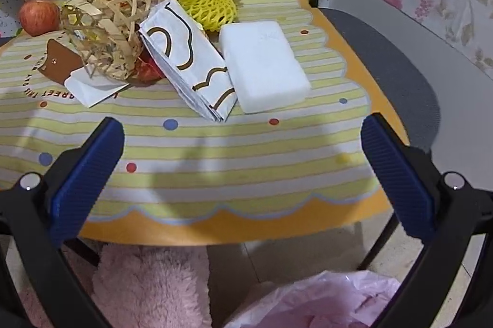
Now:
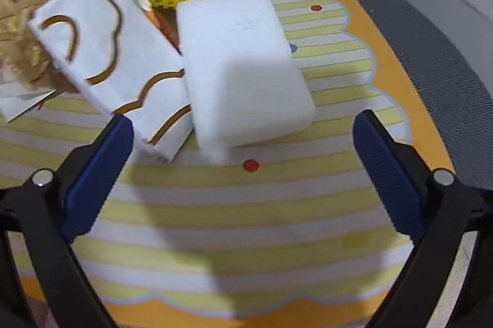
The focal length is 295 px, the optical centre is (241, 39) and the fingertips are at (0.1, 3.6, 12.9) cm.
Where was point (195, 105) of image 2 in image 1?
[238, 87]
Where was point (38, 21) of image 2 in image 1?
[145, 30]
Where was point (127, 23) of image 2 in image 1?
[194, 35]
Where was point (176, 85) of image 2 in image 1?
[223, 76]
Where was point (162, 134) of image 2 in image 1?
[219, 103]
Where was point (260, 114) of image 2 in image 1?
[278, 89]
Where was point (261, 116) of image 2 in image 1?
[279, 90]
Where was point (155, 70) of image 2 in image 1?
[212, 65]
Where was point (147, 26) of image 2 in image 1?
[204, 39]
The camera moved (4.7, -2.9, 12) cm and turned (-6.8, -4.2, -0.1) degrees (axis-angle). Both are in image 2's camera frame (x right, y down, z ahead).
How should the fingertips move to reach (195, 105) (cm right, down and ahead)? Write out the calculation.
Match in image 1: (238, 87)
Lens distortion: small
With the camera's turn undone = (238, 87) rotated by (6.8, 4.2, 0.1) degrees = (260, 52)
Disparity in x = 260 - 195 = 65 px
Pixels from centre = 260 - 241 = 19 px
Depth = (focal length * move right - pixels from centre * move ahead) / disparity = (295 * 4.7 - 19 * 12) / 65 = (1386.5 - 228) / 65 = 1158.5 / 65 = 17.8 cm
Right of the camera = (x - centre x) * depth / focal length = (195 - 241) * 17.8 / 295 = -2.8 cm
Down from the camera = (y - centre y) * depth / focal length = (105 - 39) * 17.8 / 295 = 4.0 cm
Offset = (right, down, depth) - fingertips = (-2.8, 4.0, 17.8) - (0.1, 3.6, 12.9) = (-2.9, 0.4, 4.9) cm
If I closed now, would that point be between the fingertips? no
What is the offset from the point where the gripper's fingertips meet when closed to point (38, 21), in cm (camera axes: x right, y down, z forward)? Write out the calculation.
Match in image 1: (145, 30)
Lens distortion: too large to triangulate
Depth ≈ 13.4 cm
Right of the camera ≈ -11.2 cm
Down from the camera ≈ -1.0 cm
Offset = (right, down, depth) - fingertips = (-11.2, -1.0, 13.4) - (0.1, 3.6, 12.9) = (-11.3, -4.6, 0.5) cm
If I closed now, would that point be between the fingertips? no
